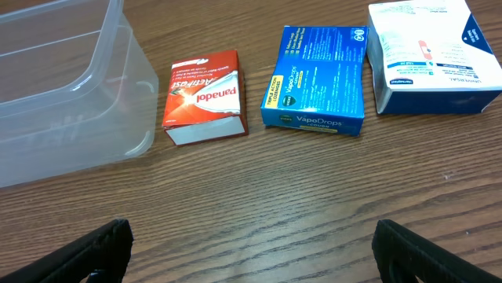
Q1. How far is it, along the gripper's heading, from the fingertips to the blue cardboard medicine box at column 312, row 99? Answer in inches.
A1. approx. 5.0 inches

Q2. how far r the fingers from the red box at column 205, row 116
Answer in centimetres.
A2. approx. 13.7 centimetres

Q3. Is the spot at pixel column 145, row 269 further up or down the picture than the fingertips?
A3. down

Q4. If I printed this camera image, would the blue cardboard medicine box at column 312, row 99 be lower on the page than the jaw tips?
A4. no

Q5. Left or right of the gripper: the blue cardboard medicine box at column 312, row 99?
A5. right

